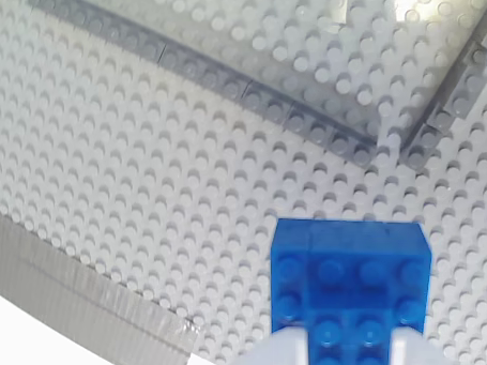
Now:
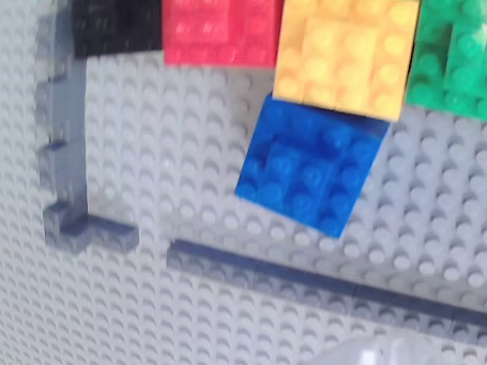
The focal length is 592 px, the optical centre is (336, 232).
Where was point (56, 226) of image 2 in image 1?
out of view
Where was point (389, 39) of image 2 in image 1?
out of view
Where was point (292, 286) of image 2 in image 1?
[117, 29]
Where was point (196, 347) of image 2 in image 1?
[21, 100]
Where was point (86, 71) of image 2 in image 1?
out of view
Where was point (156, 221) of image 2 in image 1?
out of view
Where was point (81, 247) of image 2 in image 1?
out of view
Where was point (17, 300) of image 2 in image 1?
out of view
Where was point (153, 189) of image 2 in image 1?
out of view
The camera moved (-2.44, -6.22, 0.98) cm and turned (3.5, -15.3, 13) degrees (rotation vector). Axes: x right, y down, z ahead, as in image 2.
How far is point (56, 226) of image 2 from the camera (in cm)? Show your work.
Match in image 1: out of view, so can't triangulate
Estimated depth ≈ 18.4 cm
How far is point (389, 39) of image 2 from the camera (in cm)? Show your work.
Match in image 1: out of view, so can't triangulate
Estimated depth ≈ 13.2 cm
